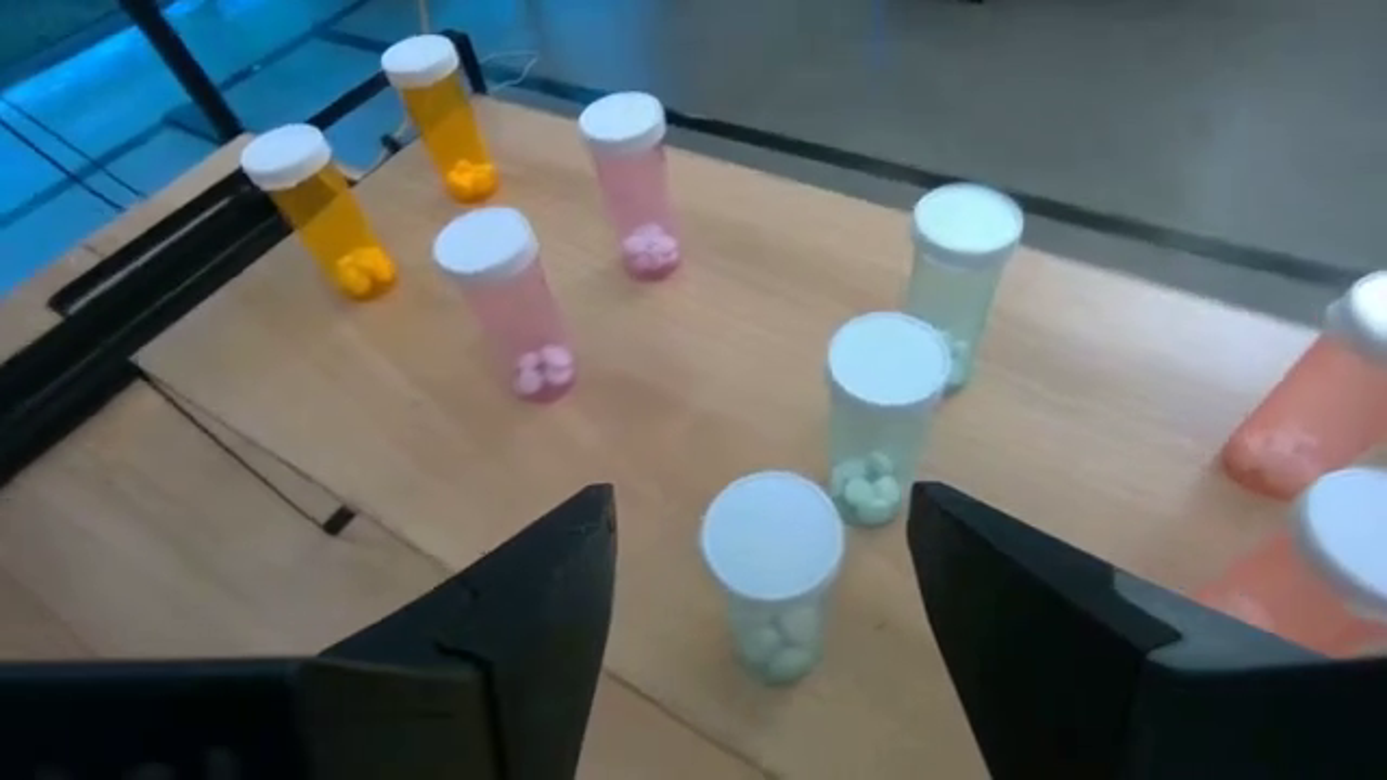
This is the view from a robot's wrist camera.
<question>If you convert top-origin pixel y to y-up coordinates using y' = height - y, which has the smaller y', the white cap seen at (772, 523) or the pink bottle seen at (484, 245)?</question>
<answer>the white cap</answer>
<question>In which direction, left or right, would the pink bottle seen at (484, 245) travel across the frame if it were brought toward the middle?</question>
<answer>right</answer>
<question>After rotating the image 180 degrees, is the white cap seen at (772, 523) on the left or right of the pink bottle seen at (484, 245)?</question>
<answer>left</answer>
